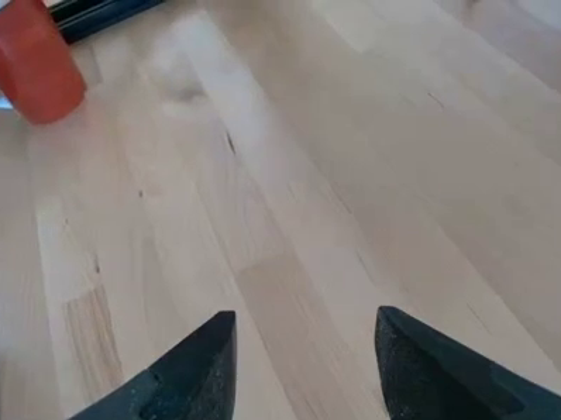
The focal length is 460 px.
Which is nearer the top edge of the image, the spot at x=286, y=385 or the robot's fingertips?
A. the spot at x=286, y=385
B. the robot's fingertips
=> B
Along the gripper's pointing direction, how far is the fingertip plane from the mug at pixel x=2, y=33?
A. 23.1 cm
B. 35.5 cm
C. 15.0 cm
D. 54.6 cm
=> B
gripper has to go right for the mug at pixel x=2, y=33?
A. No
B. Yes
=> A
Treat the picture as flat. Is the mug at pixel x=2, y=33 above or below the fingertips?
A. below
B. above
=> B
